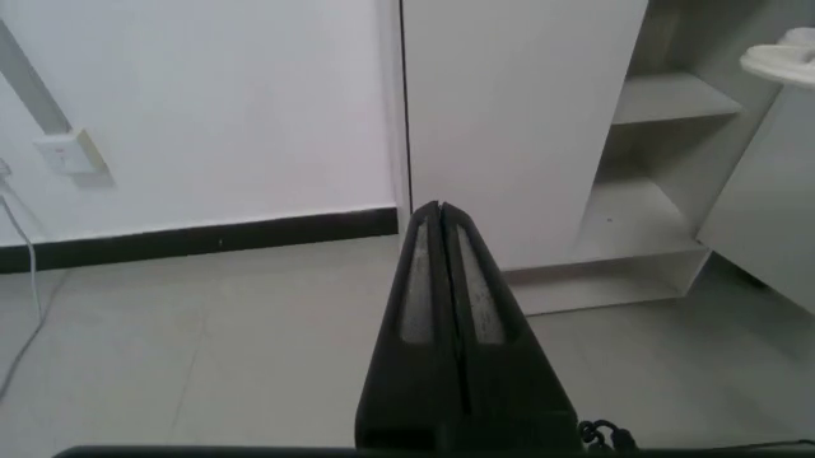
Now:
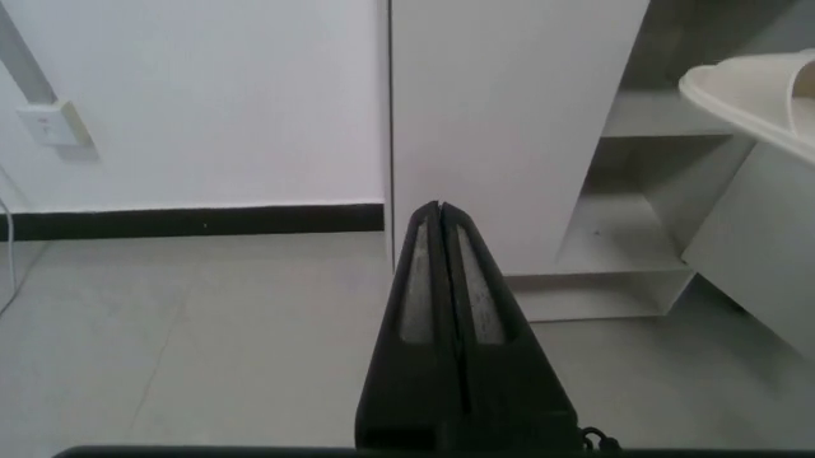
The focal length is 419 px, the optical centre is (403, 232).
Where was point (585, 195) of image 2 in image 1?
[598, 183]
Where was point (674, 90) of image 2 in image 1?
[676, 74]
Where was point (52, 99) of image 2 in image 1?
[67, 129]
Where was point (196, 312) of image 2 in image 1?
[220, 327]
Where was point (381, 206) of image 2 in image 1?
[394, 210]
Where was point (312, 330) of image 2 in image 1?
[336, 337]
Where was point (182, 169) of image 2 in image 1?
[196, 188]
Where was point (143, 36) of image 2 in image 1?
[151, 60]
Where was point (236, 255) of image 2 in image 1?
[253, 268]
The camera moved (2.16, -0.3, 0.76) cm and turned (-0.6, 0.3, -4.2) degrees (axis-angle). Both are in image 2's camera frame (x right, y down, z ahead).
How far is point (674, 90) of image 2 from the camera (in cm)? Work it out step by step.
Match in image 1: (676, 74)
Lens distortion: small
With the camera's turn undone = (676, 74) rotated by (0.6, -0.3, 4.2) degrees = (685, 90)
Shift in x = 685 - 674 = 11 px
Pixels from centre = 685 - 403 = 282 px
Depth = (focal length * move right - pixels from centre * move ahead) / shift = (419 * 2.16 - 282 * 0.76) / 11 = (905.04 - 214.32) / 11 = 690.72 / 11 = 62.8 cm
